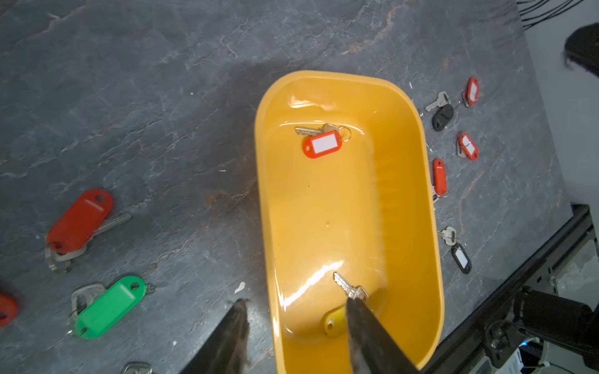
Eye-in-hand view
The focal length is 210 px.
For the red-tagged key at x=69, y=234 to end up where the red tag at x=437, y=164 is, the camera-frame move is 37.0cm to the right, 6.4cm up and 14.4cm forward.
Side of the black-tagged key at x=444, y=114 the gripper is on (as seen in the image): left
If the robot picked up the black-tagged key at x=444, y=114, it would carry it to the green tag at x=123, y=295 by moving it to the left in the frame.
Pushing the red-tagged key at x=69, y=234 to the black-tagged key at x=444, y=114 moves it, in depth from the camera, farther
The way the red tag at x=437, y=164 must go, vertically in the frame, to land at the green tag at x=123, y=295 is down.
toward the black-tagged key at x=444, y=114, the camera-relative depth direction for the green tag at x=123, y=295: farther
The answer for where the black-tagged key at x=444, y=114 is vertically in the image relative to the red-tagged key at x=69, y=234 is up.
